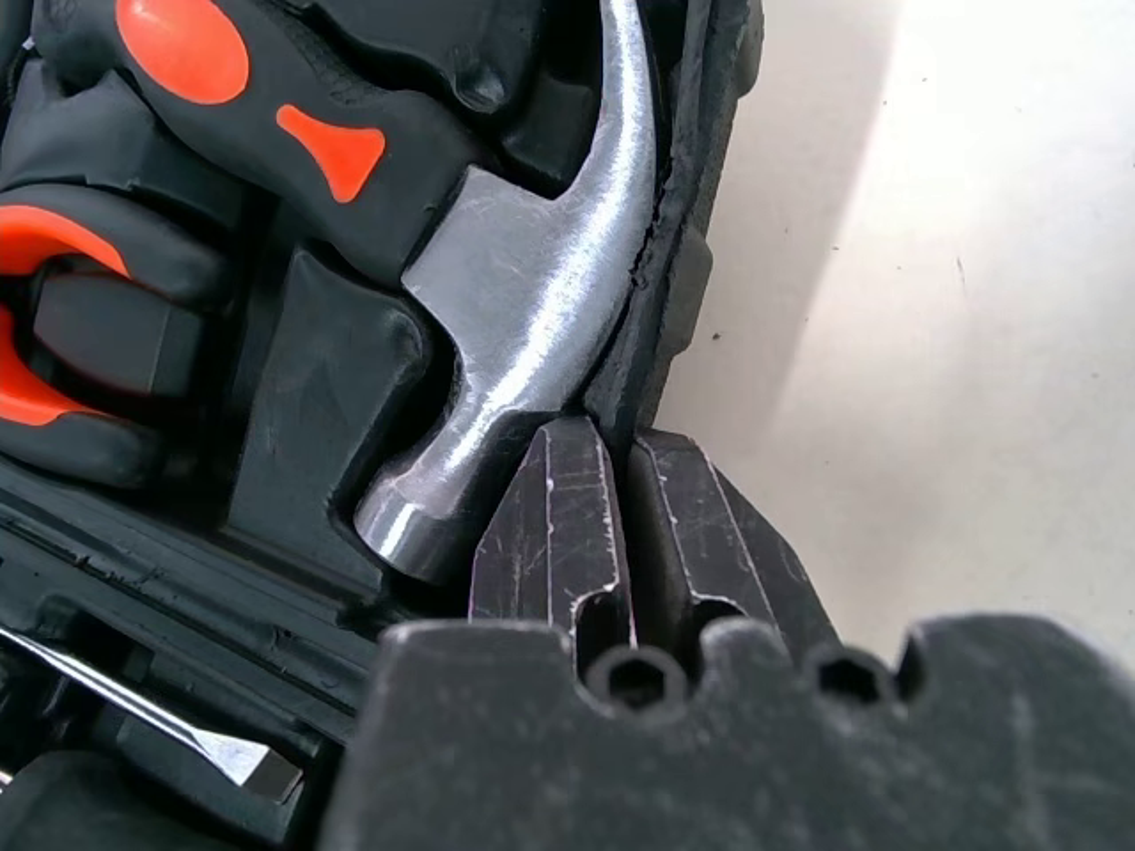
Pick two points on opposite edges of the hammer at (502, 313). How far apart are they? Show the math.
Real size ≈ 7.3 cm
Edges: (363, 539), (648, 77)
Apparent size = √((648 - 363)² + (539 - 77)²) = 543 px
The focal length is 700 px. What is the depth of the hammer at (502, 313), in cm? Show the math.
Depth = focal length × real size / apparent size = 700 × 7.3 / 543 = 9.4 cm
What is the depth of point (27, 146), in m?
0.138
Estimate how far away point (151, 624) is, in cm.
10.2
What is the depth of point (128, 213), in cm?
12.6
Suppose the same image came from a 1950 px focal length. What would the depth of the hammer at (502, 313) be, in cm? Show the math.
Depth = focal length × real size / apparent size = 1950 × 7.3 / 543 = 26.2 cm
